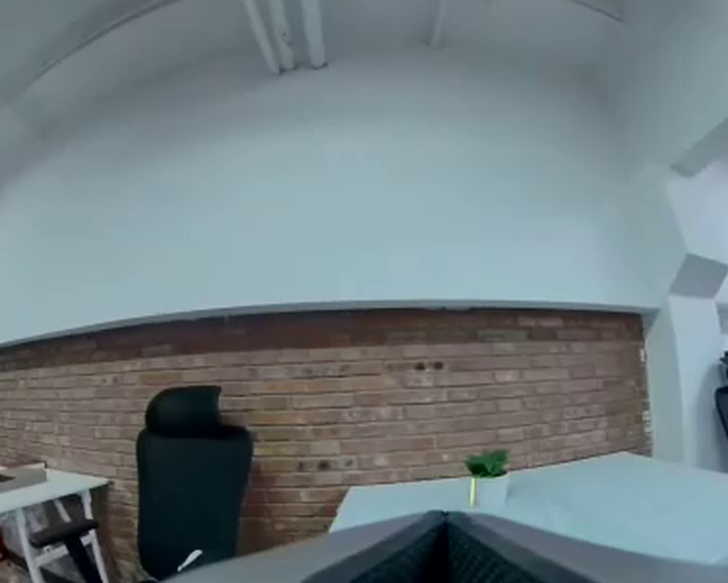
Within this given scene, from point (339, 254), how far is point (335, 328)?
274 millimetres

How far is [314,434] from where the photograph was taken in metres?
1.005

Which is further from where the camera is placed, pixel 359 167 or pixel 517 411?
pixel 359 167

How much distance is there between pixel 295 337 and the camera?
114.4cm

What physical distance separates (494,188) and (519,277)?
0.411 meters

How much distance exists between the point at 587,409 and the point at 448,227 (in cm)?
97.1

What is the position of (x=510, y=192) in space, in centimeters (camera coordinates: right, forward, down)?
(58.4, 114.4, -44.5)

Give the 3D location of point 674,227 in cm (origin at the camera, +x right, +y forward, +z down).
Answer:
(131.6, 86.5, -39.5)

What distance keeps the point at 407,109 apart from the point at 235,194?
840 mm

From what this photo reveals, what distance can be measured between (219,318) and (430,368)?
86.8 cm

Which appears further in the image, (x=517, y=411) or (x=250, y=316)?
(x=250, y=316)

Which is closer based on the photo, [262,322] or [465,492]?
[465,492]

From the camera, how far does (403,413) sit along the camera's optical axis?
1003 mm

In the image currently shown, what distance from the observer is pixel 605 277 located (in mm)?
987

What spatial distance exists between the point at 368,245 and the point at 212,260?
59.3 centimetres

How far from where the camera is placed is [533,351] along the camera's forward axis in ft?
3.408

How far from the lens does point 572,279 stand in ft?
3.256

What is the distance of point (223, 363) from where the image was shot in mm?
1138

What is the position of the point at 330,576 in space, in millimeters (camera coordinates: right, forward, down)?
(-14, 52, 68)

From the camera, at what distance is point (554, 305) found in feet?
3.274

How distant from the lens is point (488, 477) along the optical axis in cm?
60.4
